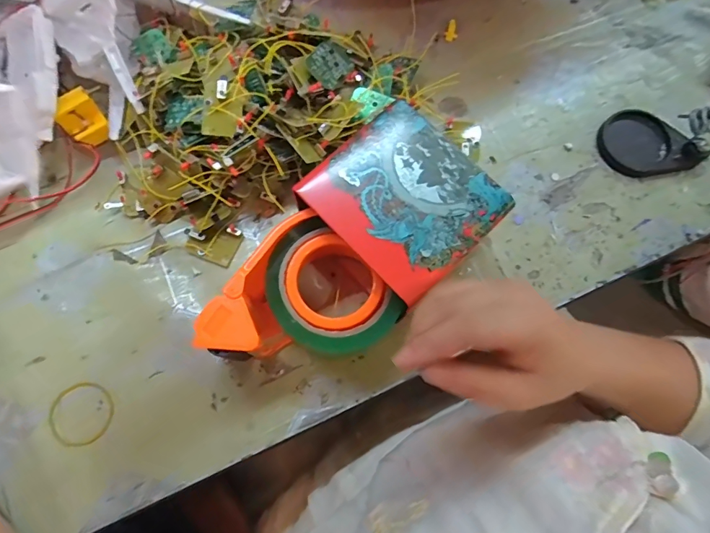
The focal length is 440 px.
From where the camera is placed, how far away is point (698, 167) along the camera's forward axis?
416 millimetres

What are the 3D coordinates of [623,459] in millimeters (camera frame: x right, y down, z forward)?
(153, 110, 252)

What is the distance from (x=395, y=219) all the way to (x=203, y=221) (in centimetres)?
17.5

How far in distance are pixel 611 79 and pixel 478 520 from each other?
16.73 inches

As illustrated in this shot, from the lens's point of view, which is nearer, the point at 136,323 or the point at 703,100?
the point at 136,323

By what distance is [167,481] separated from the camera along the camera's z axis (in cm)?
33.8

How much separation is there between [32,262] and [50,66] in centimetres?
16.5

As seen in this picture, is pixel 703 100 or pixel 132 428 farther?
pixel 703 100

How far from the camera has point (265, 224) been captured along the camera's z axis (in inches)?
15.55

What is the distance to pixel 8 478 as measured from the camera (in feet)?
1.093

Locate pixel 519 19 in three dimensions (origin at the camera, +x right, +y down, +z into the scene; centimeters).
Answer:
(17.1, -25.7, 45.9)

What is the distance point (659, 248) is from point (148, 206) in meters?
0.454

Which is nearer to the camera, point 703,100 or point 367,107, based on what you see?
point 367,107

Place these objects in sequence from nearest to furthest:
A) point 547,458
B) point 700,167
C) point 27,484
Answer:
point 547,458 → point 27,484 → point 700,167

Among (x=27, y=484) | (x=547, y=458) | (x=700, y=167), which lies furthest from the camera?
(x=700, y=167)

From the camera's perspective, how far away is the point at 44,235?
0.388m

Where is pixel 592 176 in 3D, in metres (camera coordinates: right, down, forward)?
(0.223, -0.084, 0.412)

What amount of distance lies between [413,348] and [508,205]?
13.2 centimetres

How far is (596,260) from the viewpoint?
0.389 metres

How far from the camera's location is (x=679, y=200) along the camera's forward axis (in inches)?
16.09

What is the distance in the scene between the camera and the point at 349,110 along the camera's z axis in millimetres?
373

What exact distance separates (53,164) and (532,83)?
46.3cm

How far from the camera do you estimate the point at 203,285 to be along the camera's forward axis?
376mm
